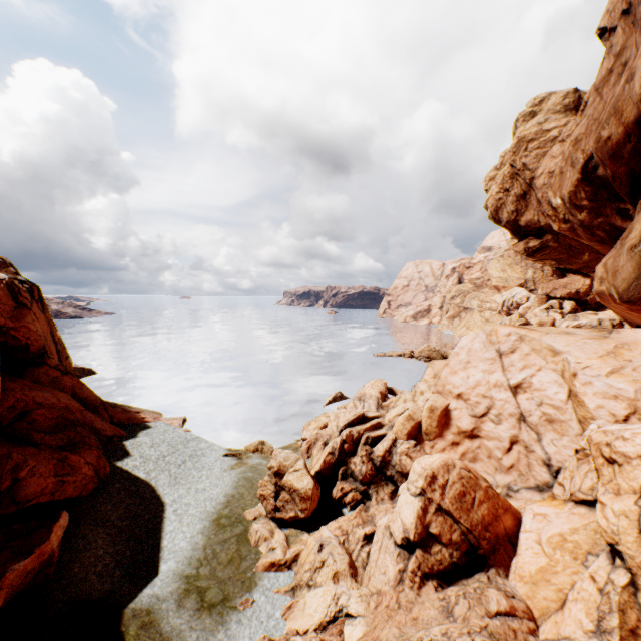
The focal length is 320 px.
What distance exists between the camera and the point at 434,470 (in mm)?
11867

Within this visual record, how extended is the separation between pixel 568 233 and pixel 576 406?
7.10m

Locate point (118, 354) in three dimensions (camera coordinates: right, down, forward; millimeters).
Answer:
(-38549, 6409, 61219)

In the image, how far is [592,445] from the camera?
392 inches

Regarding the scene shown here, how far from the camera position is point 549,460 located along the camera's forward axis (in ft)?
43.3

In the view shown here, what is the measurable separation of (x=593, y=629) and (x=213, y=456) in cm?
2128

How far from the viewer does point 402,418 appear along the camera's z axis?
59.3 ft

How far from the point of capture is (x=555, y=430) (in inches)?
514

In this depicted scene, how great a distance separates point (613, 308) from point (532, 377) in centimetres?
501

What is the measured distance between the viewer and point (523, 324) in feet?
215

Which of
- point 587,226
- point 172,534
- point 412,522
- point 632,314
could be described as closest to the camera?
point 632,314

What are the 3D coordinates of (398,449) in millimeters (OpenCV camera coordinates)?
(4223, 7002, 17438)

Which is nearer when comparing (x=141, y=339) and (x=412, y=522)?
(x=412, y=522)

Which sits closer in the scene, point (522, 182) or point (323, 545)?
point (323, 545)

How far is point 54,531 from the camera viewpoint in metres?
10.6

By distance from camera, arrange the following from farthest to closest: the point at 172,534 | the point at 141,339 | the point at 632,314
the point at 141,339, the point at 172,534, the point at 632,314

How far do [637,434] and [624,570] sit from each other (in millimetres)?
3456

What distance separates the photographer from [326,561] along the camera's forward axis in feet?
41.6

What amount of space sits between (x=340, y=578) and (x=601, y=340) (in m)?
14.1

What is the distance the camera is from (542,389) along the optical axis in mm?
13797

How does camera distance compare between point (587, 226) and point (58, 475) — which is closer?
point (587, 226)

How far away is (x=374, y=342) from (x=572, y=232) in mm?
66721

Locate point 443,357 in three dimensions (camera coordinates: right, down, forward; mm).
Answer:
(22789, 6790, 59531)
